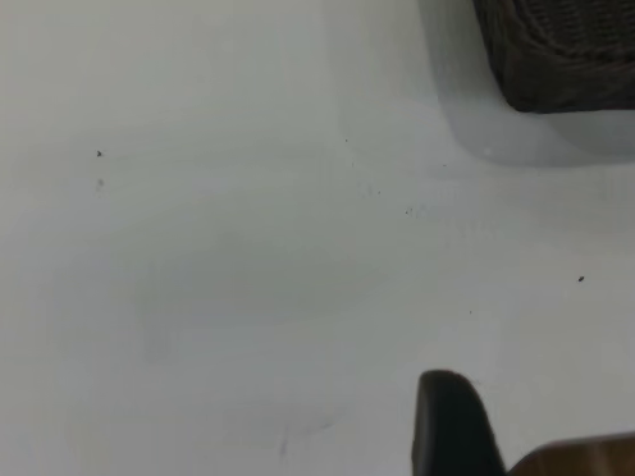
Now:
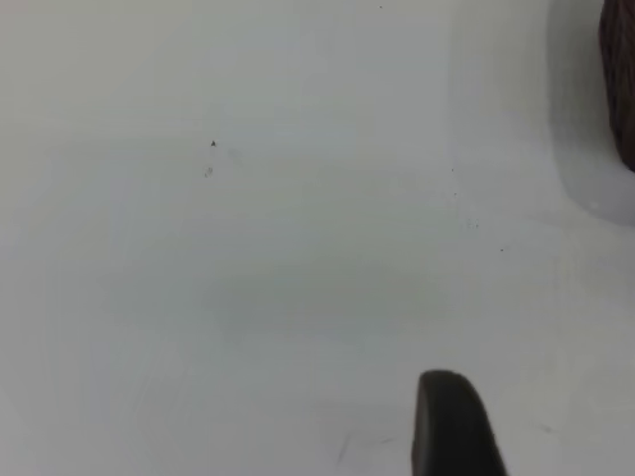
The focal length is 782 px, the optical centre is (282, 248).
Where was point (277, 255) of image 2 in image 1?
[185, 258]
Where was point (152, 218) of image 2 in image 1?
[48, 243]
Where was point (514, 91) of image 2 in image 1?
[392, 50]
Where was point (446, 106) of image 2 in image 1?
[329, 76]
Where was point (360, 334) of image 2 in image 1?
[283, 324]
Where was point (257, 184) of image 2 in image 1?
[153, 189]
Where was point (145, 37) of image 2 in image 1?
[5, 53]
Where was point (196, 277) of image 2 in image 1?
[106, 297]
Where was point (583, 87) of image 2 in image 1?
[458, 35]
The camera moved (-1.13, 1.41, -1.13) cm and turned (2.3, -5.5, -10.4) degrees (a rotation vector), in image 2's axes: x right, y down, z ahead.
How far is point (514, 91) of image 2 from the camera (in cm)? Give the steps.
In image 1: (392, 50)
Lens distortion: small
With the camera's turn undone = (392, 50) rotated by (-2.3, 5.5, 10.4) degrees = (500, 109)
Shift in y = 109 - 91 = 18 px
Pixels from centre = 109 - 248 = -139 px
Depth = (focal length · move down - pixels from centre · move ahead) / shift = (782 · 1.41 - (-139) · (-1.13)) / 18 = (1102.62 - 157.07) / 18 = 945.55 / 18 = 52.5 cm
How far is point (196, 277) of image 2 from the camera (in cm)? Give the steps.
In image 1: (106, 297)
Lens distortion: small
With the camera's turn undone = (106, 297) rotated by (-2.3, 5.5, 10.4) degrees = (174, 302)
Shift in y = 302 - 277 = 25 px
Pixels from centre = 302 - 248 = 54 px
Depth = (focal length · move down - pixels from centre · move ahead) / shift = (782 · 1.41 - 54 · (-1.13)) / 25 = (1102.62 - (-61.02)) / 25 = 1163.64 / 25 = 46.5 cm
